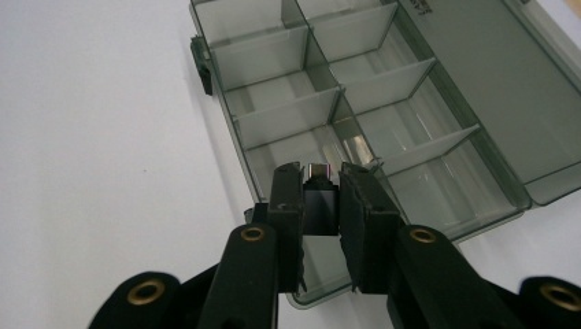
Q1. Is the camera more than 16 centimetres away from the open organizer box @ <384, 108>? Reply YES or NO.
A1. YES

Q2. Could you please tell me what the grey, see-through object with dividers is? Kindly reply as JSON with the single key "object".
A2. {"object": "compartment organizer box"}

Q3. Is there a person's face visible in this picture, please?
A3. No, there is no face visible in the picture.

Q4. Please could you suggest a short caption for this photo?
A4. Gripper over an open organizer

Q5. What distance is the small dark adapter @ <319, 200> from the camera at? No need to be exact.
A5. approximately 9 centimetres

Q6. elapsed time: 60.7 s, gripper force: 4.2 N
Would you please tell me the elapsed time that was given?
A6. 60.7 s

